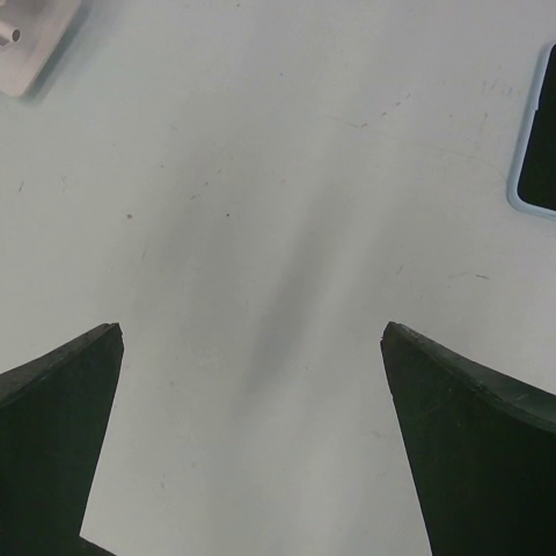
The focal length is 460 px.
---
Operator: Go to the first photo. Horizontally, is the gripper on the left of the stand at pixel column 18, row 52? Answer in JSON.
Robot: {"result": false}
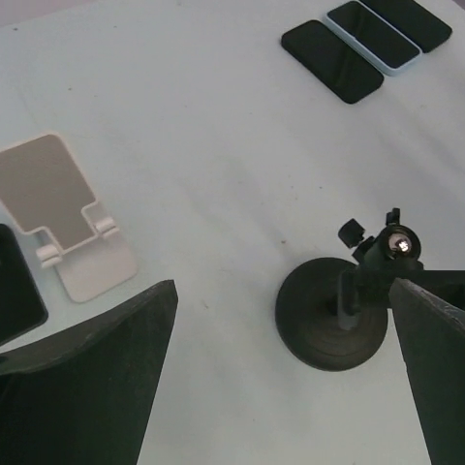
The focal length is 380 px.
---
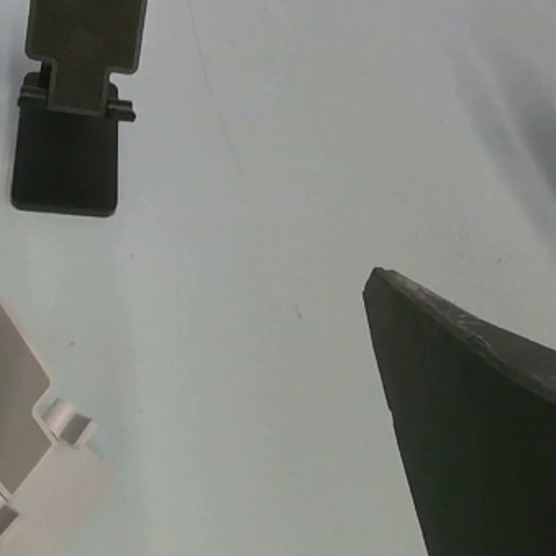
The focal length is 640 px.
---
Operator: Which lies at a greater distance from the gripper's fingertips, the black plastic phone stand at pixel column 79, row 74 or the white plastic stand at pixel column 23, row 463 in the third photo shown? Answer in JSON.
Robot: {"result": "black plastic phone stand"}
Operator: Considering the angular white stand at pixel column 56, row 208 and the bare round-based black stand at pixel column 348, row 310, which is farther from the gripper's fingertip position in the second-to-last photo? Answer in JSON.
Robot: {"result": "angular white stand"}
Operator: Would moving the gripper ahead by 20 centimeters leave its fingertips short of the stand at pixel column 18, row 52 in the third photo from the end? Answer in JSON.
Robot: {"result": true}
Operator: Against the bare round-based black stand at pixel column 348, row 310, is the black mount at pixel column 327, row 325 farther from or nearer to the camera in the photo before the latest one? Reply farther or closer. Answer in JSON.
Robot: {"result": "farther"}
